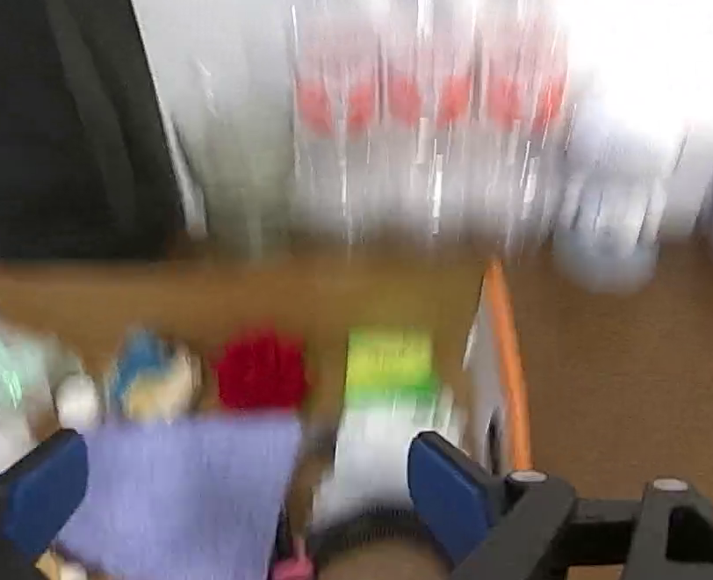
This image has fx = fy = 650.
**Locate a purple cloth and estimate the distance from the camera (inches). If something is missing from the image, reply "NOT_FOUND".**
x=186, y=498, 12 inches

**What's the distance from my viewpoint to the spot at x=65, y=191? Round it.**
Around 16 inches.

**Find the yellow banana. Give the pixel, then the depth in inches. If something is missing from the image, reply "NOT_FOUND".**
NOT_FOUND

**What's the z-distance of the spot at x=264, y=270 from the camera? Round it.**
It's 14 inches away.

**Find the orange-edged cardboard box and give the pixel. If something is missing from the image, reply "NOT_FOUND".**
x=508, y=358

